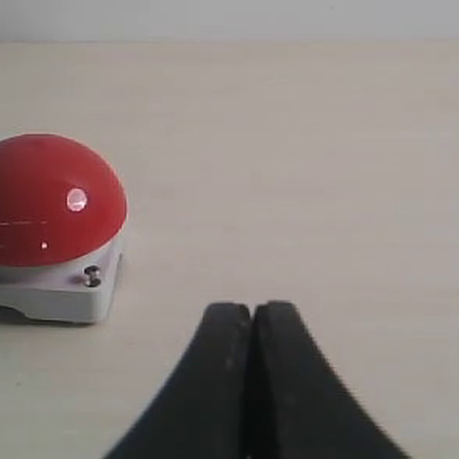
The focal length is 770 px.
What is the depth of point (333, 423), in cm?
8.2
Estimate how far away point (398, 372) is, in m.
0.369
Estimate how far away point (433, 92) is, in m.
0.623
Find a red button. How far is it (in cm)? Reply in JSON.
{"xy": [36, 202], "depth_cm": 35.5}
